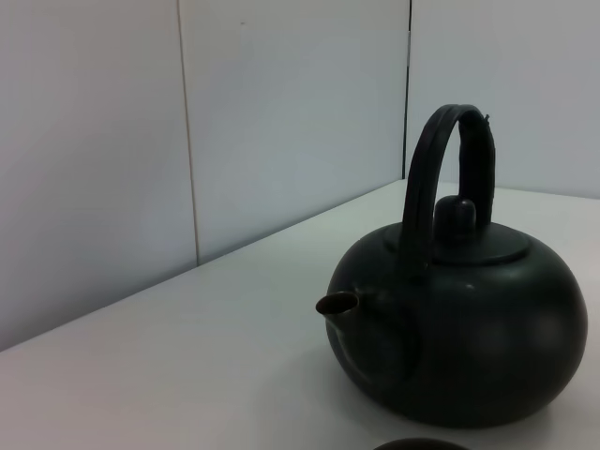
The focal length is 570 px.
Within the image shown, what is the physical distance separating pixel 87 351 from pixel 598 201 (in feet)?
2.02

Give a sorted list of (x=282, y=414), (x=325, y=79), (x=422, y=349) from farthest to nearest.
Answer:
1. (x=325, y=79)
2. (x=282, y=414)
3. (x=422, y=349)

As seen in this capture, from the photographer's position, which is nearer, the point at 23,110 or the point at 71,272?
the point at 23,110

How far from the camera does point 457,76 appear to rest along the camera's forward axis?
77.9 cm

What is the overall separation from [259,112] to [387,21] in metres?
0.28

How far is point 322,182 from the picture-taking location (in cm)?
68.5

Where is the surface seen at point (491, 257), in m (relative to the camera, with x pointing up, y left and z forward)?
(-0.015, -0.096, 0.277)

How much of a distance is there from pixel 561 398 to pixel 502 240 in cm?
9.8

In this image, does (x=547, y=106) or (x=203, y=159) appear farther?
(x=547, y=106)

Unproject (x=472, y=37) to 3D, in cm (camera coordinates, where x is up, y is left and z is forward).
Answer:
(24.8, -23.4, 75.4)

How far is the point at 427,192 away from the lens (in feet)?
0.88

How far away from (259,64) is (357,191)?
0.26m

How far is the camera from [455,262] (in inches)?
10.82

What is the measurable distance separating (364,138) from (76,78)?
0.42 metres

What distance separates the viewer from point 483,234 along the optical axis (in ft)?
0.98

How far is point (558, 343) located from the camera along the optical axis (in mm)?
269

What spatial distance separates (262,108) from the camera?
1.872 feet

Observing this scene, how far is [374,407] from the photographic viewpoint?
0.31 meters

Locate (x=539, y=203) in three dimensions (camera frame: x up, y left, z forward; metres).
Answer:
(0.029, -0.299, 0.700)

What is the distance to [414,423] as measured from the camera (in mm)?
298

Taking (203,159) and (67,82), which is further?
(203,159)

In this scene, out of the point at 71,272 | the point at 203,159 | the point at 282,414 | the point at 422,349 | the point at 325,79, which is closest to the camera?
the point at 422,349

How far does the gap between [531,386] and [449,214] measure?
0.09 meters
